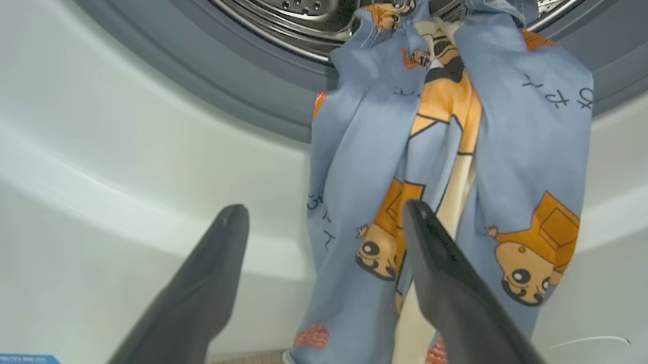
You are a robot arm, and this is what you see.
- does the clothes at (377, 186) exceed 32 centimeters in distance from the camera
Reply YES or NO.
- NO
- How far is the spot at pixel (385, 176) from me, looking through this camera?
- ~17.6 centimeters
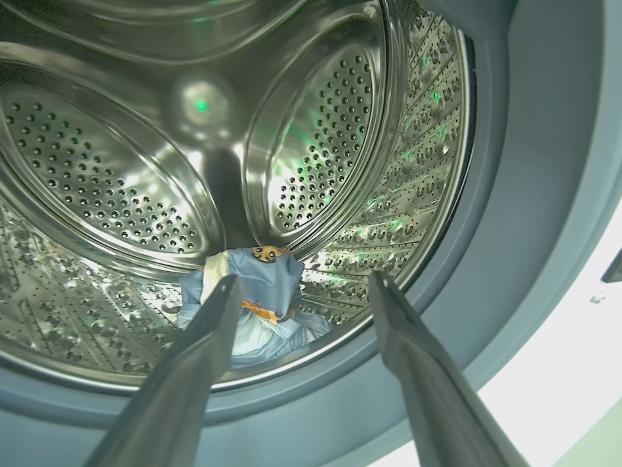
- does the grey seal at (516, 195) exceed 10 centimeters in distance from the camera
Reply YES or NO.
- YES
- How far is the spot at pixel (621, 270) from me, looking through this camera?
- ~16.0 centimeters
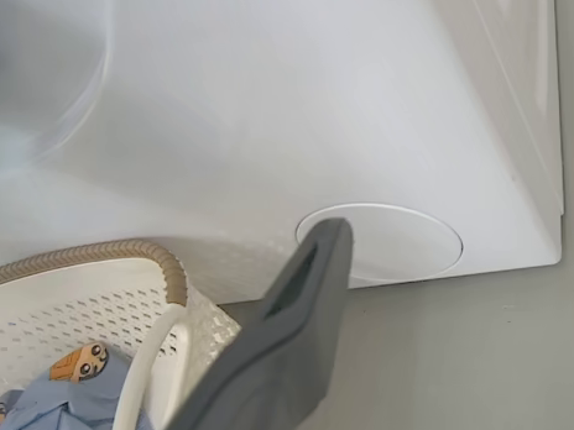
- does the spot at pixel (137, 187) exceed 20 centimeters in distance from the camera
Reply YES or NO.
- YES
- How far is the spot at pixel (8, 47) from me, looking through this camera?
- ~32.4 centimeters
